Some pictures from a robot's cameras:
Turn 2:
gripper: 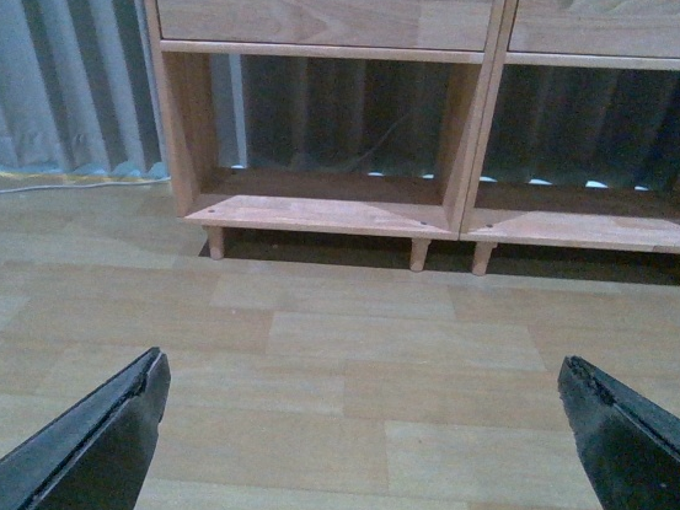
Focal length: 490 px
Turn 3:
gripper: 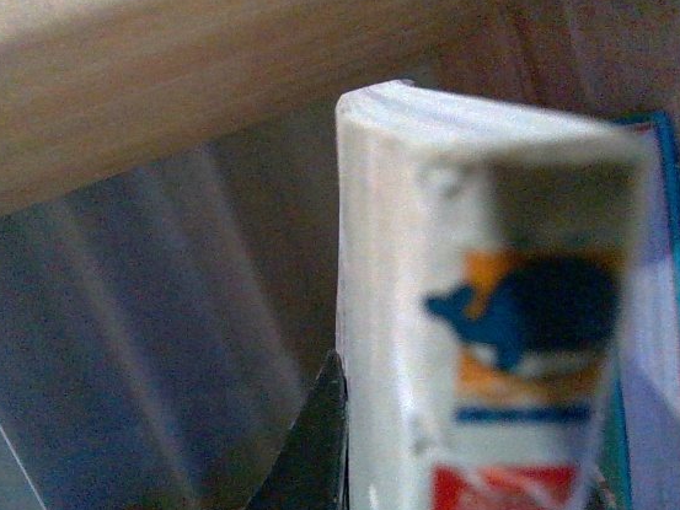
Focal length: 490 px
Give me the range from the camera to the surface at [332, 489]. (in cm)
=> 6.6 centimetres
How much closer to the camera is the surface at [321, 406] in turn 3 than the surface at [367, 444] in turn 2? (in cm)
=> 61.6 centimetres
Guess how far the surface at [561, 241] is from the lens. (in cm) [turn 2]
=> 104.3 centimetres
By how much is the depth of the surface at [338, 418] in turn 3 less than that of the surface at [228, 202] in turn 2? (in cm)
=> 104.8 centimetres
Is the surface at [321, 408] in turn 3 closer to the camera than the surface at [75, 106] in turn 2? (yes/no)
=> Yes
